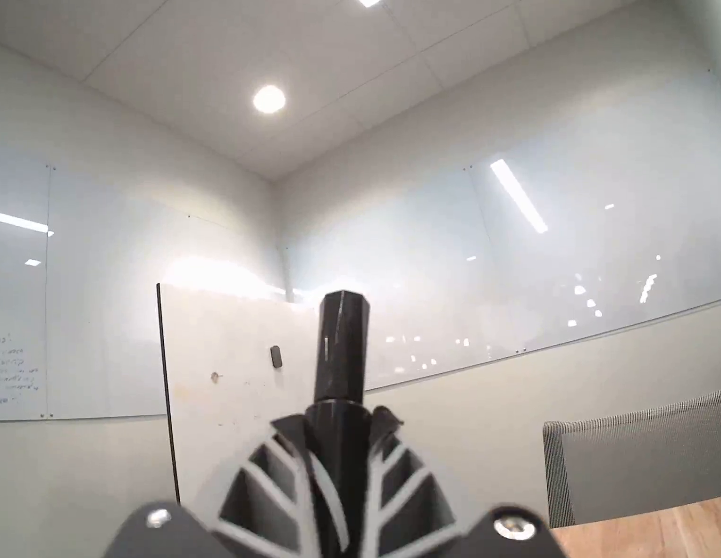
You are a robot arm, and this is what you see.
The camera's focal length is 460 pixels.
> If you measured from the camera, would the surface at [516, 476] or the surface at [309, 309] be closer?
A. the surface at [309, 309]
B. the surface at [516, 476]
B. the surface at [516, 476]
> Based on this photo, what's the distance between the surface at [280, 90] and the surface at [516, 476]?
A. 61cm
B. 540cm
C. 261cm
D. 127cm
C. 261cm
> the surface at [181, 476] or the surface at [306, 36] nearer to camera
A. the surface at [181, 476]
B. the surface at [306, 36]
A. the surface at [181, 476]
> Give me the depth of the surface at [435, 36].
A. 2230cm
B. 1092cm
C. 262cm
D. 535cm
C. 262cm
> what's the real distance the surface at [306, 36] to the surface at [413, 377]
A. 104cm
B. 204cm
B. 204cm
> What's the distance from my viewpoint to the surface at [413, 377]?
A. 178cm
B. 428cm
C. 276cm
C. 276cm
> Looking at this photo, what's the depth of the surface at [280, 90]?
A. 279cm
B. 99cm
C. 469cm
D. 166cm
A. 279cm
